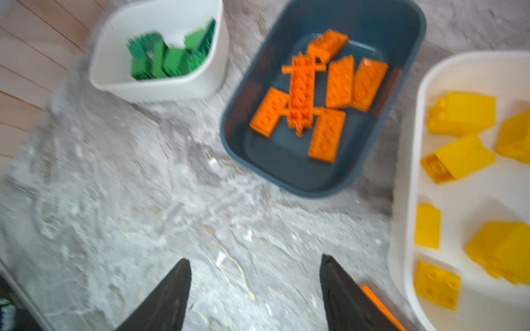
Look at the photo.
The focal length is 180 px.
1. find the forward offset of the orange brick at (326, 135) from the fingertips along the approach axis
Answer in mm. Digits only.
169
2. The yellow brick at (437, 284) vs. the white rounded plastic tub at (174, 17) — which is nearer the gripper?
yellow brick
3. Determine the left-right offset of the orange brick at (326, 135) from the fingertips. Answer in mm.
101 right
